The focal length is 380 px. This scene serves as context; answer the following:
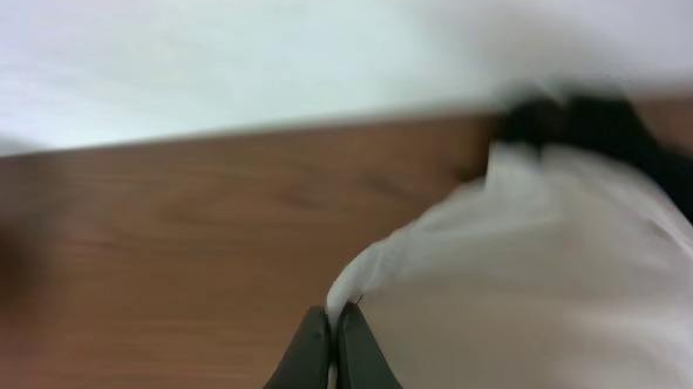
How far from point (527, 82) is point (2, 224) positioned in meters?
0.659

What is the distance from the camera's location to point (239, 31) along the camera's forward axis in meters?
0.334

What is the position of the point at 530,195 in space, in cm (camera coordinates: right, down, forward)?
(14.9, 0.1, 31.2)

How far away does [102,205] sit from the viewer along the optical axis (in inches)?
18.39

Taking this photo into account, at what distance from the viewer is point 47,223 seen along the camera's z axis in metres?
0.471

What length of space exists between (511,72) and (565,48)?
47 mm

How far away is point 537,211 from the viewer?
30.2 cm

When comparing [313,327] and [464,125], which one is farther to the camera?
[464,125]

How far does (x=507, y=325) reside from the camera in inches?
10.50

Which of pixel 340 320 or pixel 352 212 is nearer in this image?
pixel 340 320

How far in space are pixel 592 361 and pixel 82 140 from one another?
1.973 ft

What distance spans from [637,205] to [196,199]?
16.71 inches

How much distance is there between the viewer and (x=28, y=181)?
51.1 centimetres

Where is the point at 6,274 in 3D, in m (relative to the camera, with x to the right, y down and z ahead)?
(-0.415, 0.098, 0.446)

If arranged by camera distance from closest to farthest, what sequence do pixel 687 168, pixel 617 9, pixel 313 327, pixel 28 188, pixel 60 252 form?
pixel 313 327
pixel 617 9
pixel 687 168
pixel 60 252
pixel 28 188

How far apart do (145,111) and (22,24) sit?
0.441 ft

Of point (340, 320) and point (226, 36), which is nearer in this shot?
point (340, 320)

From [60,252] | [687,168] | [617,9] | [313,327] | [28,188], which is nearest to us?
[313,327]

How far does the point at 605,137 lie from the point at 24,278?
2.152 ft

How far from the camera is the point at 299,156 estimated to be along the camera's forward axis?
44.4cm

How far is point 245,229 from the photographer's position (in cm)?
41.5

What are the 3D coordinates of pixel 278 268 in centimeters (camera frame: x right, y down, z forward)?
(-7.0, 7.6, 38.6)

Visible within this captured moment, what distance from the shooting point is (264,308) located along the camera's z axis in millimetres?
370
